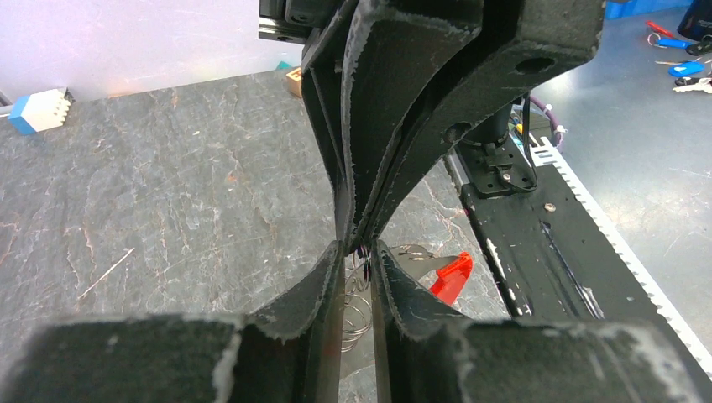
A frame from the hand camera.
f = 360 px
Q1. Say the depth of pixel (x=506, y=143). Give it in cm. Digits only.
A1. 44.3

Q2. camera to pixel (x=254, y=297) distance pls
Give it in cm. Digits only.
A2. 34.9

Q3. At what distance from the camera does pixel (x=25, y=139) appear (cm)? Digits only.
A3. 55.8

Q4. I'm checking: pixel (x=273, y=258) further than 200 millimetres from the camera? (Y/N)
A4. Y

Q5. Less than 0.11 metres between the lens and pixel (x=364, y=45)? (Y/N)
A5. Y

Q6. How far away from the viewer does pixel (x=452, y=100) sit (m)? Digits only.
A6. 0.091

